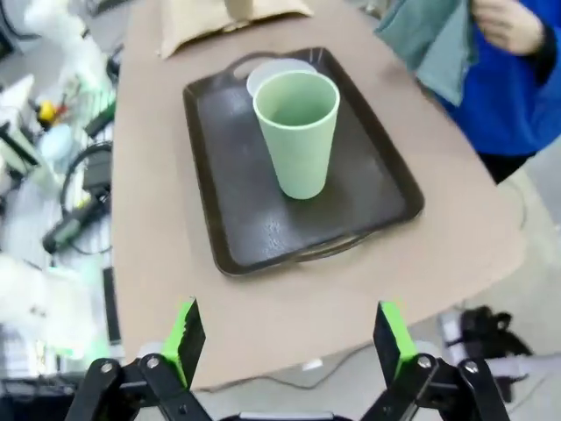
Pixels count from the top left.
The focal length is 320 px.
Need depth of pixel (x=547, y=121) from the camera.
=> Around 428 mm.
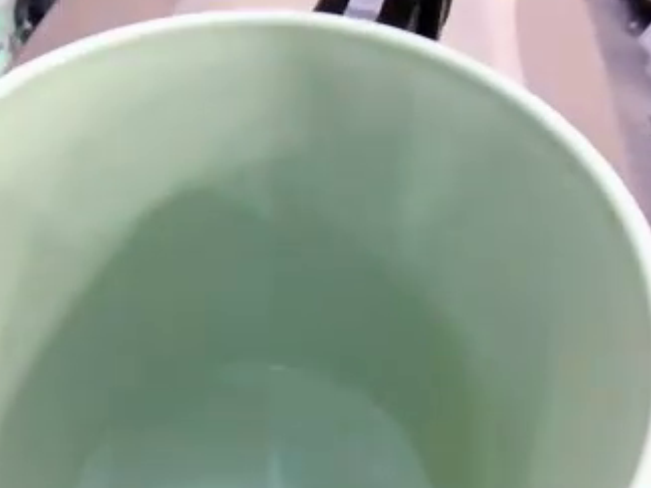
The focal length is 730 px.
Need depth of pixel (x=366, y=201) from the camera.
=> Around 127 mm.
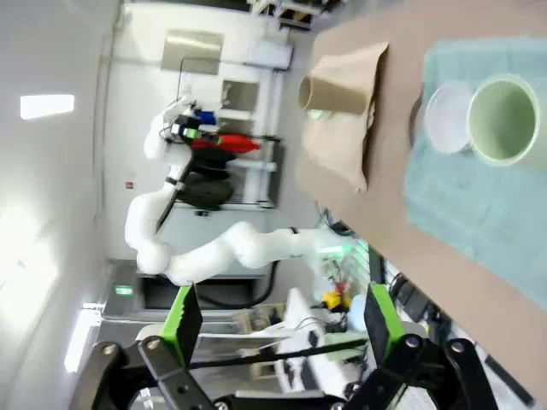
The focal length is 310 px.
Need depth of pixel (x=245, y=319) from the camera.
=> Around 3477 mm.
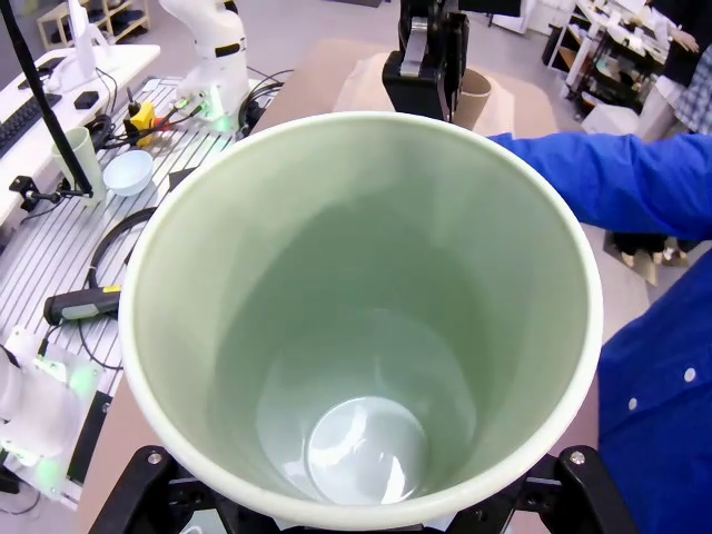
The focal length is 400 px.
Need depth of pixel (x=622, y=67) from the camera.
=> Around 2264 mm.
